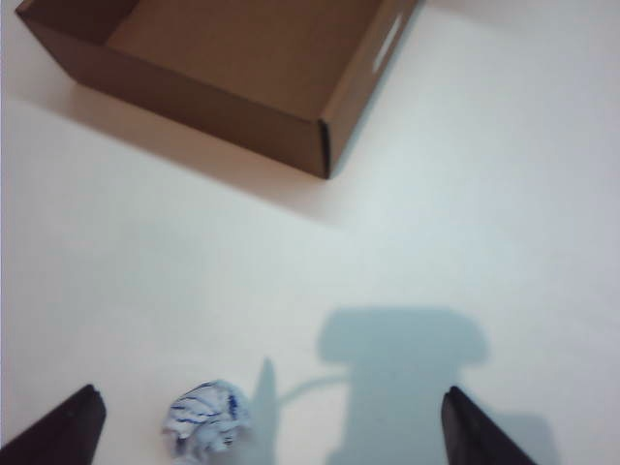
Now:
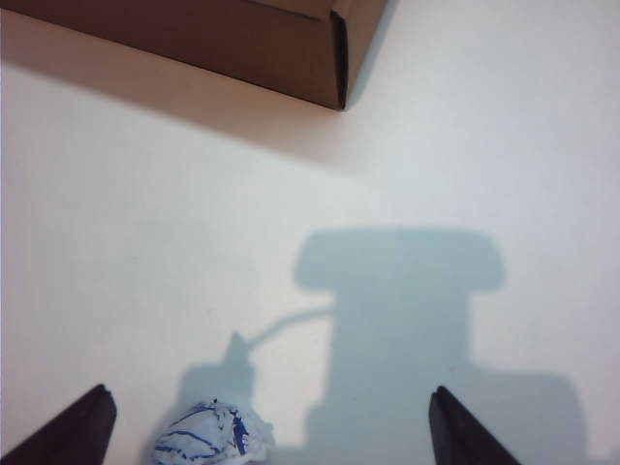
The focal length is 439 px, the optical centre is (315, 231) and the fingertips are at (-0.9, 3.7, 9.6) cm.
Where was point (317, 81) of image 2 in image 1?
[308, 159]
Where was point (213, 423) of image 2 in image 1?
[215, 394]
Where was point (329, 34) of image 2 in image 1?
[317, 132]
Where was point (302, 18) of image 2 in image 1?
[295, 120]
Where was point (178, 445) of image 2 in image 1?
[189, 405]
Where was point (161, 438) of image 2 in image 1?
[175, 402]
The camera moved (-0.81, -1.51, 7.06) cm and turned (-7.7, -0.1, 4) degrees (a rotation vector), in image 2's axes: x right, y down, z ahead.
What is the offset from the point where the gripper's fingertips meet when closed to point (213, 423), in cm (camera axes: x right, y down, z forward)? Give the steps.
Match in image 1: (215, 394)
Lens distortion: small
Without the rotation = (215, 394) rotated by (7.7, 0.1, -4) degrees = (229, 336)
Parallax in y = 336 − 423 = -87 px
Pixels from centre = 336 − 231 = 105 px
Depth = (focal length × move down − pixels from centre × move ahead) ÷ parallax = (439 × (-1.51) − 105 × 7.06) ÷ (-87) = (-662.89 − 741.3) ÷ (-87) = -1404.19 ÷ (-87) = 16.1 cm
Right of the camera = (x − centre x) × depth ÷ focal length = (213 − 315) × 16.1 ÷ 439 = -3.7 cm
Down from the camera = (y − centre y) × depth ÷ focal length = (423 − 231) × 16.1 ÷ 439 = 7.0 cm
Offset = (right, down, depth) − fingertips = (-3.7, 7.0, 16.1) − (-0.9, 3.7, 9.6) = (-2.8, 3.3, 6.5) cm
Between the fingers? no
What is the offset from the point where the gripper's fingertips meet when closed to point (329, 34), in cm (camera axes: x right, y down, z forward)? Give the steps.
Match in image 1: (317, 132)
Lens distortion: small
Without the rotation = (317, 132) rotated by (7.7, 0.1, -4) degrees = (309, 68)
Parallax in y = 68 − 34 = 34 px
Pixels from centre = 68 − 231 = -163 px
Depth = (focal length × move down − pixels from centre × move ahead) ÷ parallax = (439 × (-1.51) − (-163) × 7.06) ÷ 34 = (-662.89 − (-1150.78)) ÷ 34 = 487.89 ÷ 34 = 14.3 cm
Right of the camera = (x − centre x) × depth ÷ focal length = (329 − 315) × 14.3 ÷ 439 = 0.5 cm
Down from the camera = (y − centre y) × depth ÷ focal length = (34 − 231) × 14.3 ÷ 439 = -6.4 cm
Offset = (right, down, depth) − fingertips = (0.5, -6.4, 14.3) − (-0.9, 3.7, 9.6) = (1.4, -10.1, 4.7) cm
Between the fingers? no
